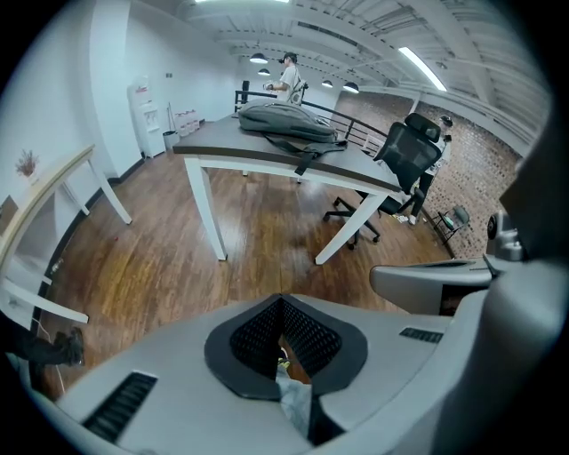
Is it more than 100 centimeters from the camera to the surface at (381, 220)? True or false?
true
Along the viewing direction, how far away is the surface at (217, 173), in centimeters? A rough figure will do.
I'd estimate 152 centimeters.
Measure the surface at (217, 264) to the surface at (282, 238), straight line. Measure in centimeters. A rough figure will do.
Roughly 54 centimeters in a straight line.
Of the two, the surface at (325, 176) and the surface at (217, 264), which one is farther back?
The farther one is the surface at (217, 264).
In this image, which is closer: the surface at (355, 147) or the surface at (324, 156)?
That would be the surface at (324, 156).
